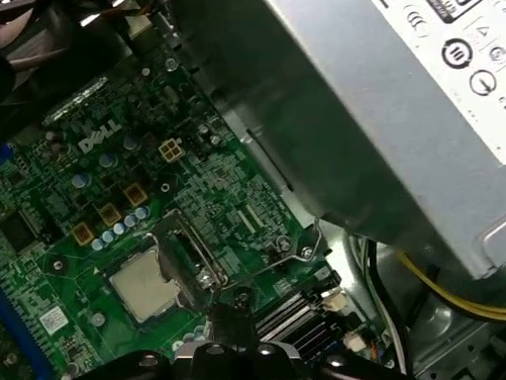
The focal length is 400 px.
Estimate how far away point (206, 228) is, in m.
0.226
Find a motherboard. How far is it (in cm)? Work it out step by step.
Position in the image: (126, 212)
Endpoints: (5, 327), (255, 161)
Apparent size = √((255 - 5)² + (327 - 161)²) = 300 px
Real size ≈ 16.4 cm
Depth = focal length × real size / apparent size = 400 × 16.4 / 300 = 21.9 cm
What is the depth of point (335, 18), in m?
0.087
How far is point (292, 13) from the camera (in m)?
0.088
